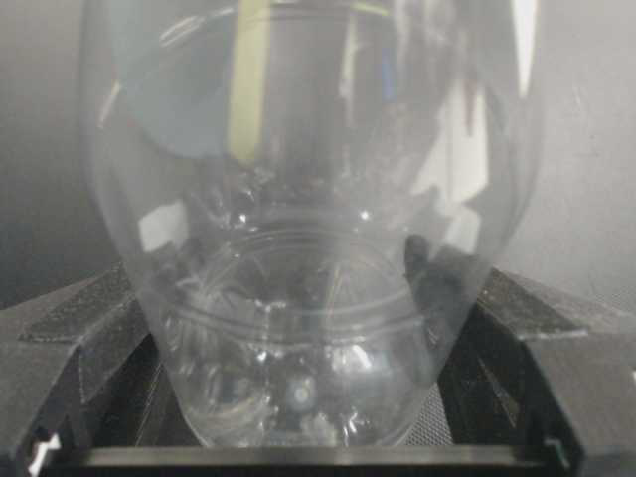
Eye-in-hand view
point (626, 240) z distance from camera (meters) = 0.147
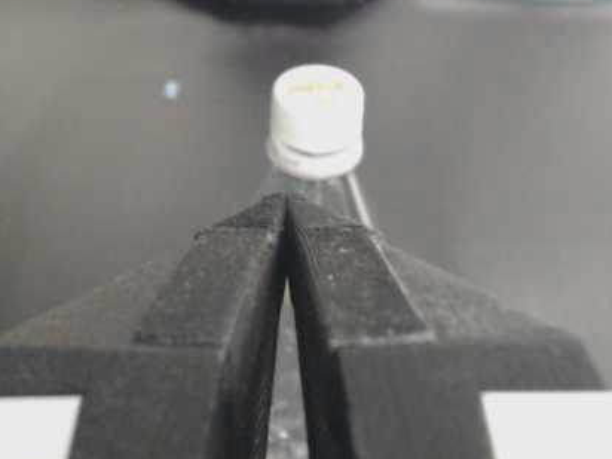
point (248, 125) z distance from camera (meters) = 0.600
